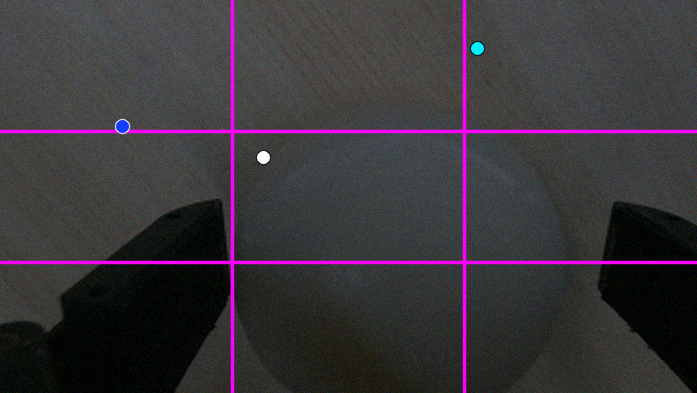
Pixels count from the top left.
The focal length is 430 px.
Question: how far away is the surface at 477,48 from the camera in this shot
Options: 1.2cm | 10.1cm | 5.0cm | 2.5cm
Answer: 10.1cm

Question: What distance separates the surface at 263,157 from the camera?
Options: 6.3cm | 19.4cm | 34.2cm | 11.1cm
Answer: 11.1cm

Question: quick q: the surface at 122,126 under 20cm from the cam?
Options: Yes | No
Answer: Yes

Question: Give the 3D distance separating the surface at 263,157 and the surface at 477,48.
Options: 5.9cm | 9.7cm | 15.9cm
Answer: 5.9cm

